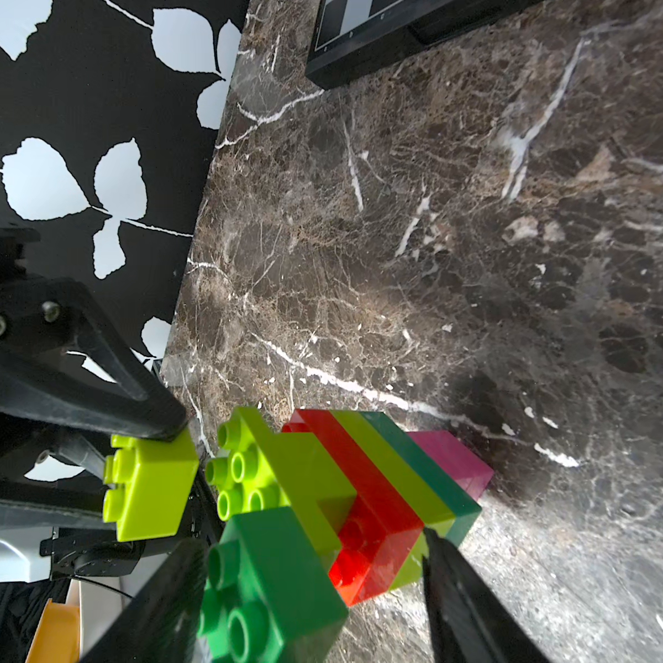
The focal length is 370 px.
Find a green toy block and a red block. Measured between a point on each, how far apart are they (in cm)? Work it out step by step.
Green toy block: pixel (150, 471), depth ≈ 11.7 cm
Red block: pixel (382, 526), depth ≈ 11.9 cm
Gap in the image plane ≈ 7.5 cm
Depth gap = 11.9 − 11.7 = 0.2 cm
Straight-line distance = √(gap in the image plane² + depth gap²) = √(7.5² + 0.2²) = 7.5 cm
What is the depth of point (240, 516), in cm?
9.9
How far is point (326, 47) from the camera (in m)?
0.293
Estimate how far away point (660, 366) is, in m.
0.141
